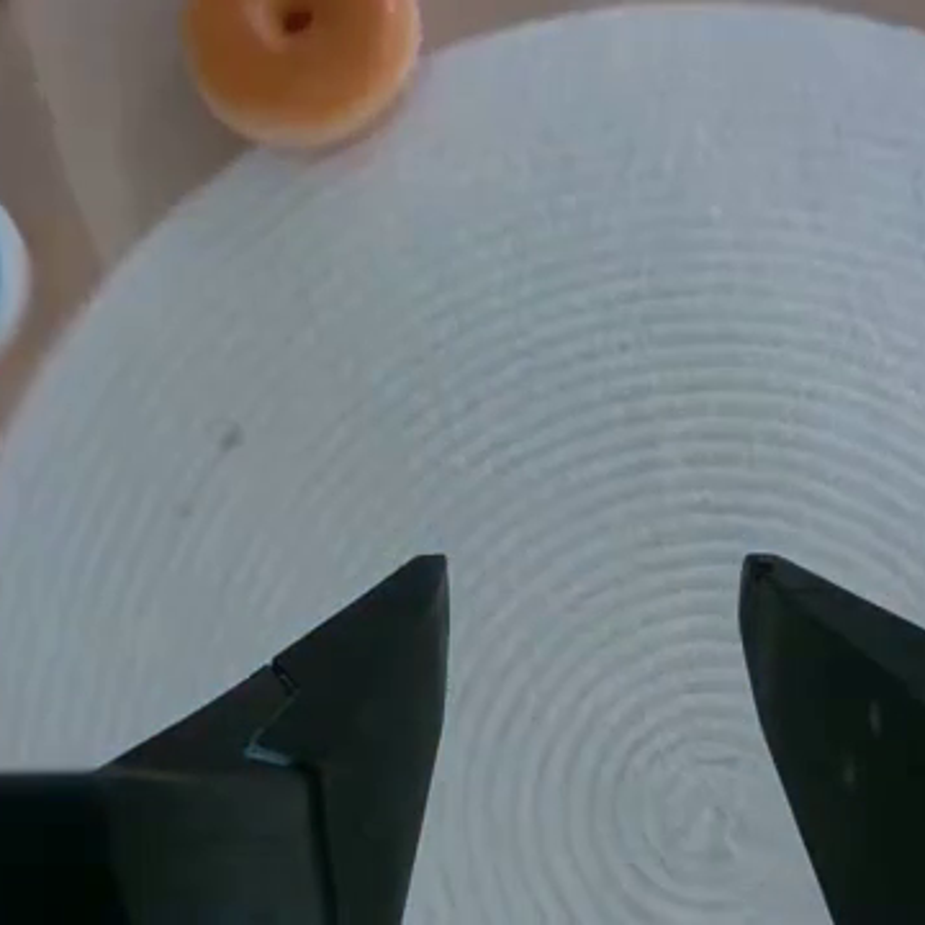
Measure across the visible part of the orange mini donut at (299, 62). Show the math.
Actual size ≈ 4.4 cm
Opposite edges: (193, 73), (407, 73)
Size in pixels = 407 - 193 = 214 px
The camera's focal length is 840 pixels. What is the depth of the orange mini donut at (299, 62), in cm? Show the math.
Distance from the camera = focal length × actual size / size in pixels = 840 × 4.4 / 214 = 17.3 cm
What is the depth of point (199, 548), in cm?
19.1
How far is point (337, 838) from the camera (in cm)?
6.2
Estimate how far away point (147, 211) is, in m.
0.191
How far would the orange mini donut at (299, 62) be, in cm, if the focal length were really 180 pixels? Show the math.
Distance from the camera = focal length × actual size / size in pixels = 180 × 4.4 / 214 = 3.7 cm
